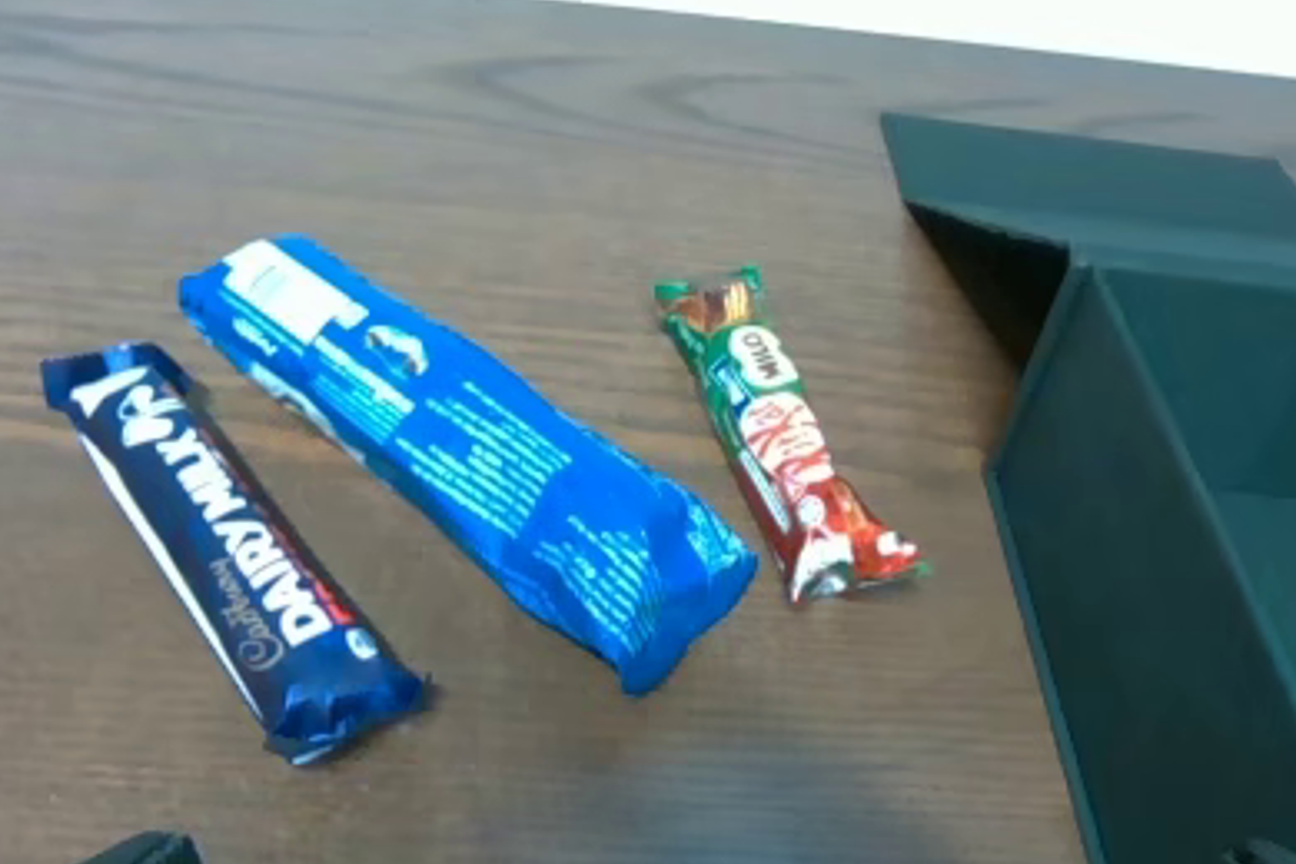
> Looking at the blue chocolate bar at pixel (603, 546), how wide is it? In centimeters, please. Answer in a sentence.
For the blue chocolate bar at pixel (603, 546), the width is 4.2 cm.
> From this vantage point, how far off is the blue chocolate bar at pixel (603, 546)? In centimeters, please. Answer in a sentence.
The distance from the camera to the blue chocolate bar at pixel (603, 546) is 25.6 cm.
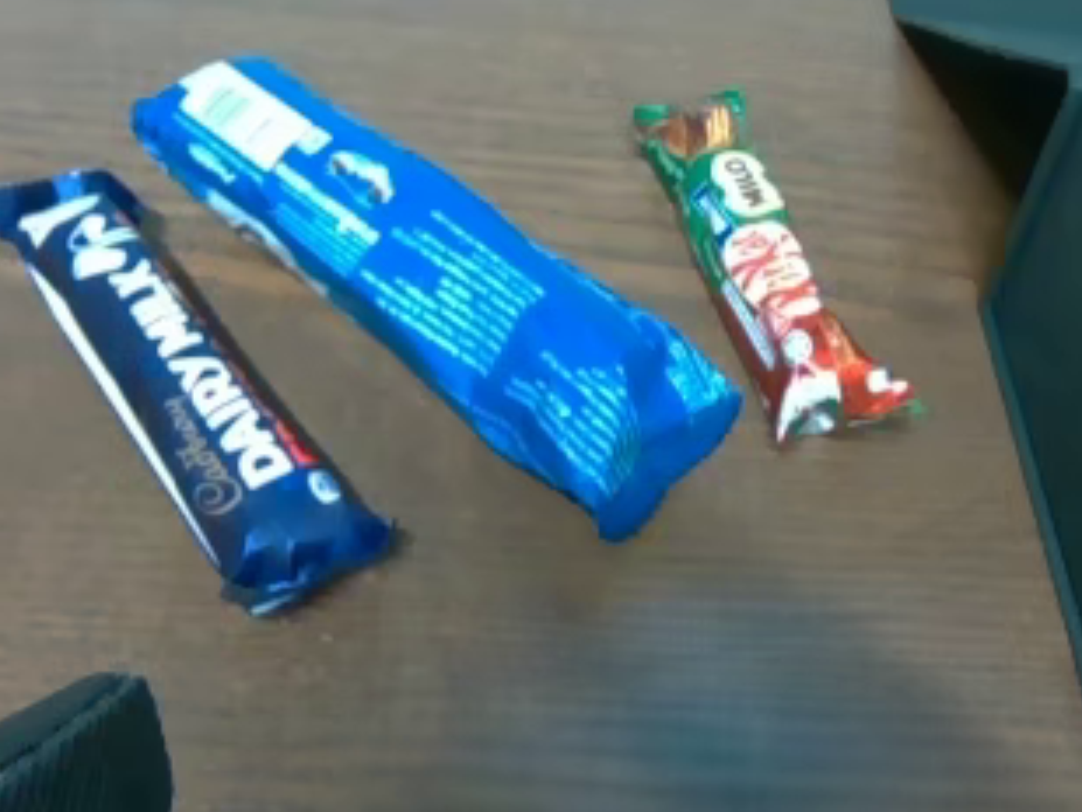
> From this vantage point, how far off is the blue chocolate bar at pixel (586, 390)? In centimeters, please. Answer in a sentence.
The distance from the camera to the blue chocolate bar at pixel (586, 390) is 25.6 cm.
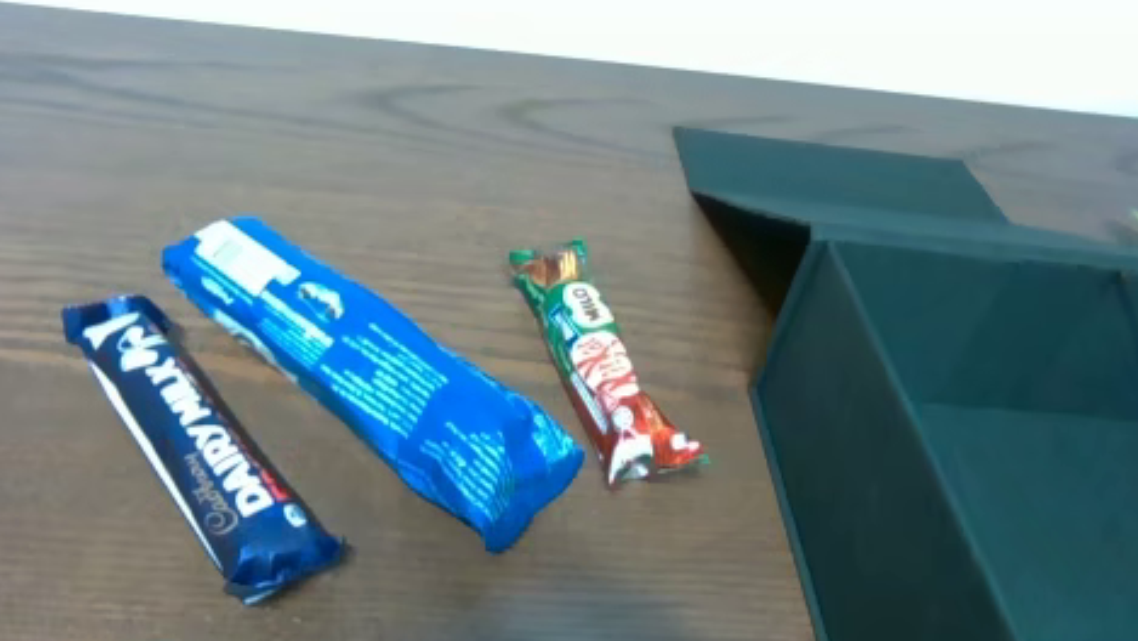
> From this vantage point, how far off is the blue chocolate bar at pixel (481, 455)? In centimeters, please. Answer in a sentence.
The distance from the camera to the blue chocolate bar at pixel (481, 455) is 25.5 cm.
